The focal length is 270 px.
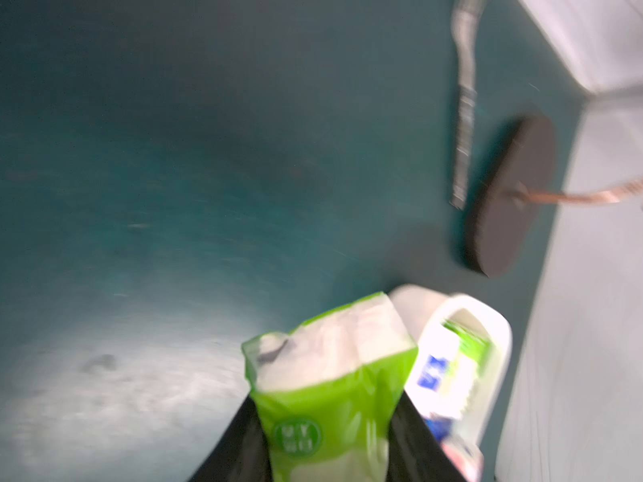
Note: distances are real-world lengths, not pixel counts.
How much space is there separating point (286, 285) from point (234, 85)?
13.1 cm

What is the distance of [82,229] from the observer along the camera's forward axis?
0.472 feet

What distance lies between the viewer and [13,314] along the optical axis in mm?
137

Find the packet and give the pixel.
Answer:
(331, 376)

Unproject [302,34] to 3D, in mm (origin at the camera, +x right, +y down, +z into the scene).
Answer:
(-13, -130, 179)

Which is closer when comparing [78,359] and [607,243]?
[78,359]

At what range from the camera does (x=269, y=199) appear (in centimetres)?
19.0

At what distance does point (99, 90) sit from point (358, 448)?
7.17 inches

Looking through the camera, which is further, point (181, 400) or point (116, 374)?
point (181, 400)

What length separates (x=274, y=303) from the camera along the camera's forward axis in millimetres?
207

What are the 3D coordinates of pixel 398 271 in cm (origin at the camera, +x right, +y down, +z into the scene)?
(7.7, 2.8, 26.8)

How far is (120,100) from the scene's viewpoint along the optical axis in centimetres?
14.1

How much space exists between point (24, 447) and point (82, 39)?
19.7 cm

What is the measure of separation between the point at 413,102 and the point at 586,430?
1.953 feet

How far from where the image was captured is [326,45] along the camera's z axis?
18.9 cm

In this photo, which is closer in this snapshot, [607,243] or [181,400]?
[181,400]

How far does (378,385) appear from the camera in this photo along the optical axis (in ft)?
0.22

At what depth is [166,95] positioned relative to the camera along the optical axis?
0.15 m
